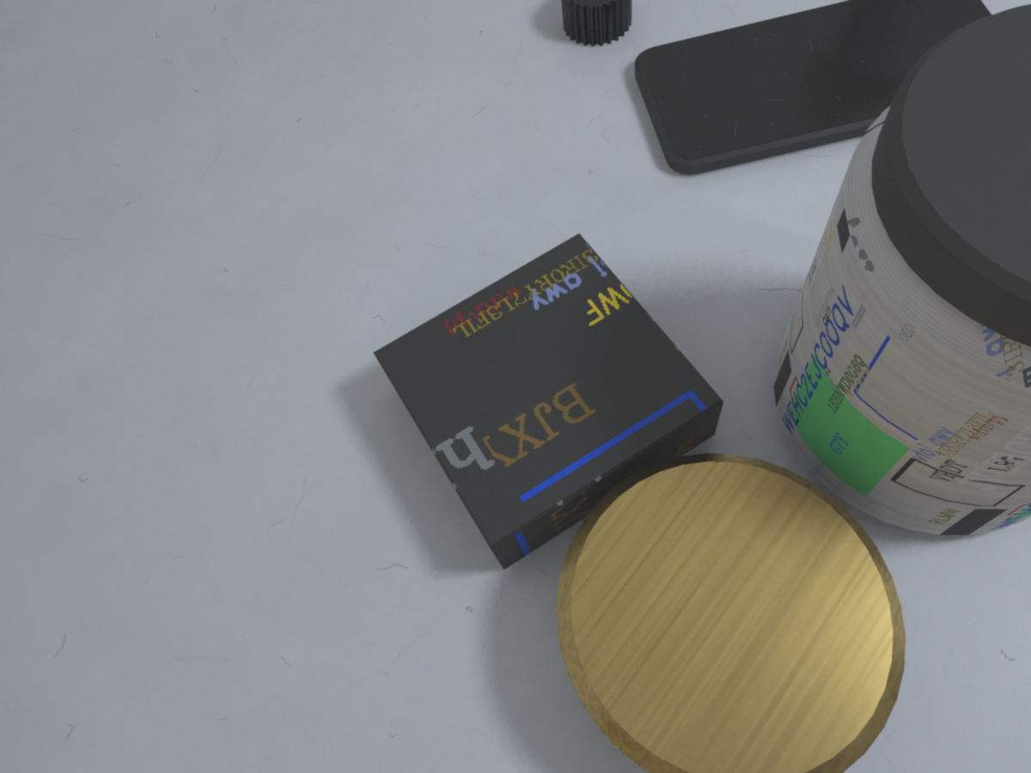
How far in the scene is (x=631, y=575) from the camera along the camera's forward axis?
19.0cm

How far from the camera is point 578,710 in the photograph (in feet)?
0.69

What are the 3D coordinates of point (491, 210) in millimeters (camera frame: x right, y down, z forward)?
(-10, -70, 295)

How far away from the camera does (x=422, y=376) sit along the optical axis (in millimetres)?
234

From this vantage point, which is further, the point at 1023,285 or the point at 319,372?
the point at 319,372

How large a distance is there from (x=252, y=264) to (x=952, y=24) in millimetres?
297

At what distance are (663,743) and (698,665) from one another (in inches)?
0.77

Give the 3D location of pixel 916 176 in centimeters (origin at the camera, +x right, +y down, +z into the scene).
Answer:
(7.5, -3.9, 13.9)

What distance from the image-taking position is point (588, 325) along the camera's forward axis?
0.23 m

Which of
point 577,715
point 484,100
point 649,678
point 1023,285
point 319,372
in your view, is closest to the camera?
point 1023,285

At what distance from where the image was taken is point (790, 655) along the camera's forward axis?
0.18 metres

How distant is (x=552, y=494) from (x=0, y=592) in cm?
19.2

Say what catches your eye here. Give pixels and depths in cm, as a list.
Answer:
- box [547, 395]: 22.5 cm
- can [730, 621]: 18.2 cm

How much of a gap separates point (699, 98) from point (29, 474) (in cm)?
29.1

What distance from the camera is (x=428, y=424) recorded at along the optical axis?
22.6 cm

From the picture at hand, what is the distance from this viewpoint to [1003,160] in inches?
5.42

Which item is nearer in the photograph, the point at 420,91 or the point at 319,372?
the point at 319,372

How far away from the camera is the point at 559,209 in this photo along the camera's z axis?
291mm
